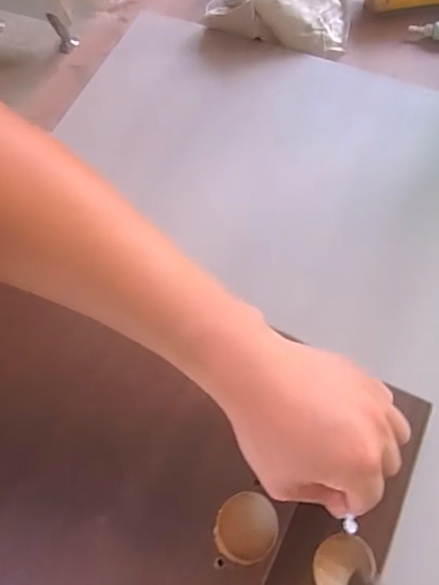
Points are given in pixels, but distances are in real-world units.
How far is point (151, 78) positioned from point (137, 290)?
0.317 metres

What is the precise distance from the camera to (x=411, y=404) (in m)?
0.346

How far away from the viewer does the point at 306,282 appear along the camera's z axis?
1.325 ft

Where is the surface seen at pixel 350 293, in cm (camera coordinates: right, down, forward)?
(10.6, 0.0, 39.5)

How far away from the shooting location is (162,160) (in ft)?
1.518

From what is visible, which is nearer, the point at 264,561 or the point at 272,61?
the point at 264,561

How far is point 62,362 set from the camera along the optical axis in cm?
37.3

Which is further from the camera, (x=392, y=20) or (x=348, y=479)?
(x=392, y=20)

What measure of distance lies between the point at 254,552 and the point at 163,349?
140 millimetres

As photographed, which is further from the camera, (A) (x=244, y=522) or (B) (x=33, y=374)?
(B) (x=33, y=374)

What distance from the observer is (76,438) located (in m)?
0.360

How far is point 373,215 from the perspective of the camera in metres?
0.416

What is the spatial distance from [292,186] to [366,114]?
10.3 cm

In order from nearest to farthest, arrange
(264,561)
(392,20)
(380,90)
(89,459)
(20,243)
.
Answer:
(20,243) → (264,561) → (89,459) → (380,90) → (392,20)

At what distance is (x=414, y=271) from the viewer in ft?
1.288

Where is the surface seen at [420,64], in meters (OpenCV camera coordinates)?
(0.215, -0.245, 0.485)

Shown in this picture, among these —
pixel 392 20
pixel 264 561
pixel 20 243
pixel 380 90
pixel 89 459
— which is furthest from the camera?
pixel 392 20

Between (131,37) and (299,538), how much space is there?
1.603 feet

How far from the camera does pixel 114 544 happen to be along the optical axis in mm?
342

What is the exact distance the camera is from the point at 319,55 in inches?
18.88

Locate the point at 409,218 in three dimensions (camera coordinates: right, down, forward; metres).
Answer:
(0.165, -0.064, 0.409)

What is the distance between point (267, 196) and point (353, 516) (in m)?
0.259

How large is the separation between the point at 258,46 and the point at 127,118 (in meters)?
0.157
